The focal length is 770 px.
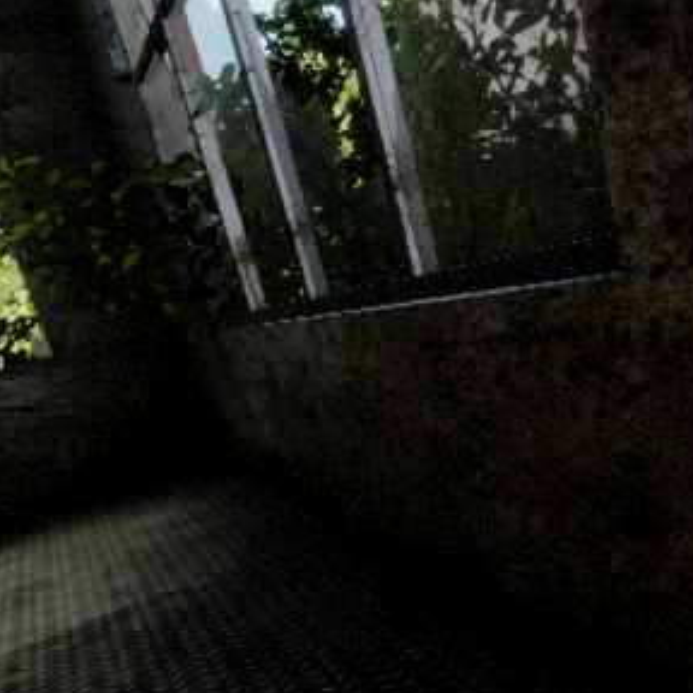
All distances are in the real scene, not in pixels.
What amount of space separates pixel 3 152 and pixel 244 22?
2.99 meters

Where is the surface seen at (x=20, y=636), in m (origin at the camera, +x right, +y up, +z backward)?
(-1.24, -1.15, -3.13)

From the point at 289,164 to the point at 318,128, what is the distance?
1.82 meters

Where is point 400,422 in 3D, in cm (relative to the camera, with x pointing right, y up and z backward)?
(17, -24, -232)

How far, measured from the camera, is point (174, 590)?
3.16m

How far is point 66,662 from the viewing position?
2.71 m

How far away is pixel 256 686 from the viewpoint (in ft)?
6.93

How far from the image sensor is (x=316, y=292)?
3008 mm

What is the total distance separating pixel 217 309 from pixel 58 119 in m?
1.98

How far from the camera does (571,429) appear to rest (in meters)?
1.49

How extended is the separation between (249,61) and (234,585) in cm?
188

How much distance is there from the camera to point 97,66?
16.9 feet

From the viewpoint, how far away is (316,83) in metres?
15.2

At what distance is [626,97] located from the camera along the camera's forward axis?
116 cm

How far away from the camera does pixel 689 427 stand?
1.17 meters

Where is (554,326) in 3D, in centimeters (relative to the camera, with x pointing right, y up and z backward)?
(40, 4, -146)

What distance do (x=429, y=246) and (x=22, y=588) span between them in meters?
2.79
